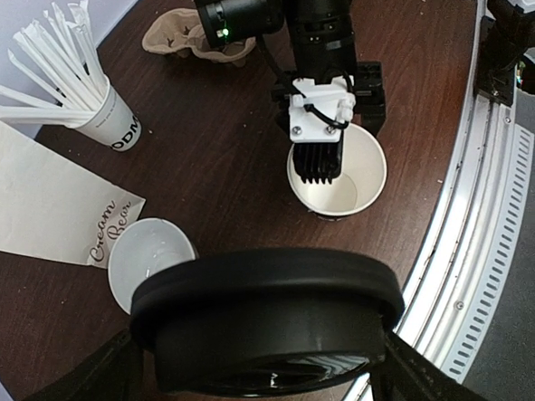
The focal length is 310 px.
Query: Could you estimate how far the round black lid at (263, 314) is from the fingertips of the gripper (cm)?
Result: 4.4 cm
